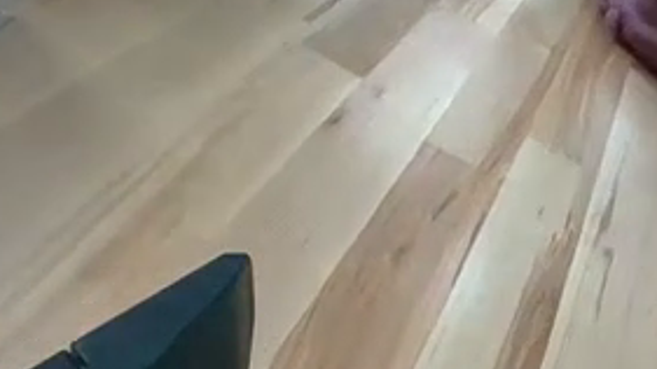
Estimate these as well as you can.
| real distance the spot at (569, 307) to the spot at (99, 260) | 19.2 centimetres |
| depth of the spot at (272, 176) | 32.7 centimetres |
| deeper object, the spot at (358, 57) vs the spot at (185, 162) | the spot at (358, 57) |
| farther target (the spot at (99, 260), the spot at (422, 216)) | the spot at (422, 216) |
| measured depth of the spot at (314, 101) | 37.3 centimetres |
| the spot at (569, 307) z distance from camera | 32.2 centimetres |
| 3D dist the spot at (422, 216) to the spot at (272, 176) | 6.8 centimetres |
